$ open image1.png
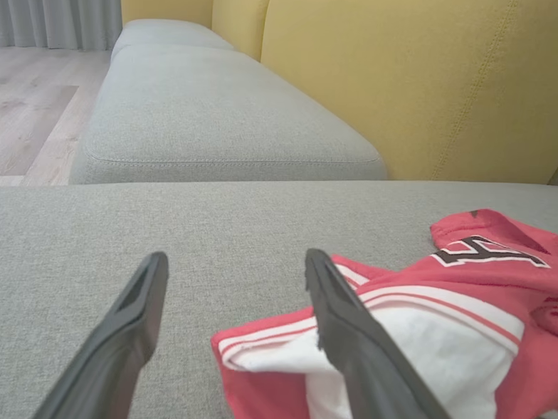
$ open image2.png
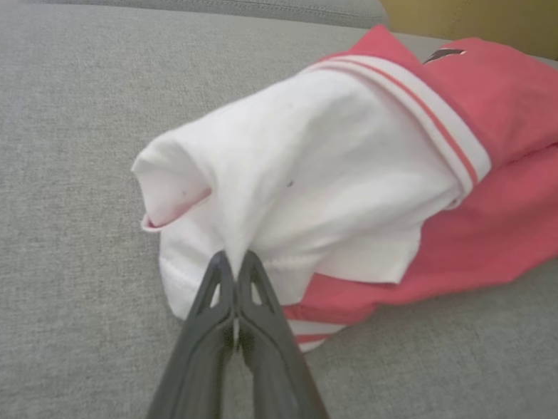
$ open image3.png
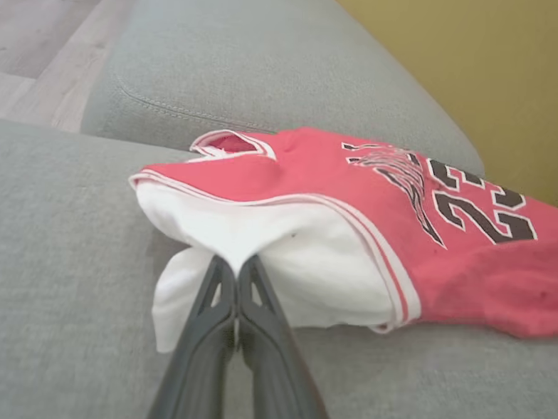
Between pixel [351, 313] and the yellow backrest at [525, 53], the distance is 631 mm.
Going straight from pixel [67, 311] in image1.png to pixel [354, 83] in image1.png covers 819 mm.
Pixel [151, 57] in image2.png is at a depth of 229 mm.
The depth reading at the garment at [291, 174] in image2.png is 105 mm.
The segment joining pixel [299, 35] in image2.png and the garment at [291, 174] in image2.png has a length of 262 mm.
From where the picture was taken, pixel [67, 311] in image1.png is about 201 mm away.
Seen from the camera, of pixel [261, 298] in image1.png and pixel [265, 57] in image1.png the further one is pixel [265, 57] in image1.png.
